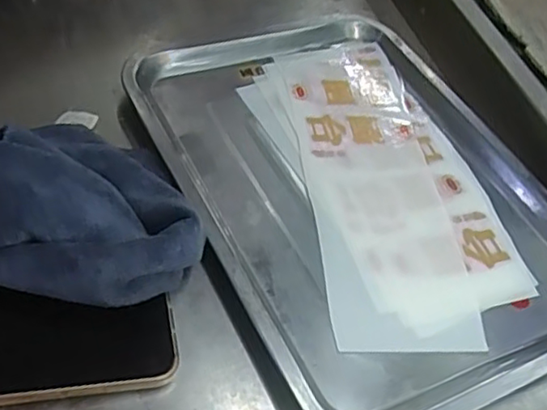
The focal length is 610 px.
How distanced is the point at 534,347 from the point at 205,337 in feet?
0.678

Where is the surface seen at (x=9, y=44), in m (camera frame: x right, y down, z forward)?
(-0.228, -0.138, 0.514)

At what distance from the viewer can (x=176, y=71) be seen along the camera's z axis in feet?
1.687

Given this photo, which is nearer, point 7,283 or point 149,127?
point 7,283

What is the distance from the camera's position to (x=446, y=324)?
0.406m

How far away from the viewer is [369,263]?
42.9 cm

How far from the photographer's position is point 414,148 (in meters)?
0.508

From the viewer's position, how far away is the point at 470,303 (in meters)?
0.421

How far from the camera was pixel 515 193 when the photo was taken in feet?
1.611

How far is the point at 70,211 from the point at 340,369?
18.3cm

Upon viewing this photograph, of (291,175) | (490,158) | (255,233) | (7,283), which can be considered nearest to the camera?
(7,283)

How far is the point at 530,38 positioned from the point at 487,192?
0.662 feet

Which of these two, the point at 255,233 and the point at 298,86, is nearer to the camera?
the point at 255,233

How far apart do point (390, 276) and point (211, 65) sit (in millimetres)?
238

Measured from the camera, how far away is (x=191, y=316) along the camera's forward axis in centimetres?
37.2

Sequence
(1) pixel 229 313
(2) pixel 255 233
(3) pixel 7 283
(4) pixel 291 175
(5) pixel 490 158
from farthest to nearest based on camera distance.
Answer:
1. (5) pixel 490 158
2. (4) pixel 291 175
3. (2) pixel 255 233
4. (1) pixel 229 313
5. (3) pixel 7 283

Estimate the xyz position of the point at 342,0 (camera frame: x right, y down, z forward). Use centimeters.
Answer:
(7.2, -21.5, 65.5)

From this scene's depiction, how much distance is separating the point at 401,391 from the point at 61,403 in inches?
7.69

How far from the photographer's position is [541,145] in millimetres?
505

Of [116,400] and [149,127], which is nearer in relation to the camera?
[116,400]

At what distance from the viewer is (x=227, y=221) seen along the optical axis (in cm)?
42.3

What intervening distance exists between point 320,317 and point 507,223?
176 mm

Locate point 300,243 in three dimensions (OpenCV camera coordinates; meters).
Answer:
(0.018, 0.027, 0.428)
